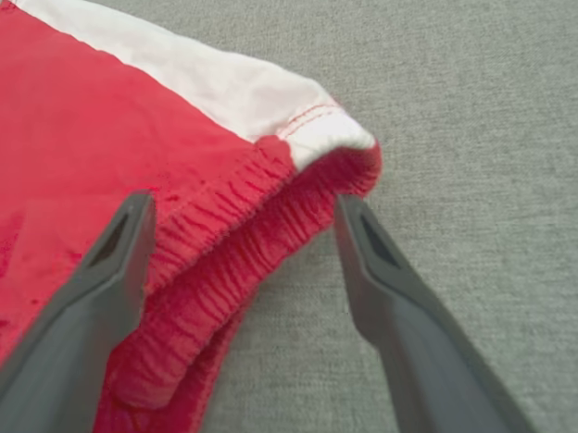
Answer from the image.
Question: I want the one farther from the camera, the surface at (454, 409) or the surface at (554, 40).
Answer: The surface at (554, 40) is further away.

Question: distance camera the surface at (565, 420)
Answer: 11.6 cm, roughly.

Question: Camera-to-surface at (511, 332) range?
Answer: Looks like 12.7 cm.

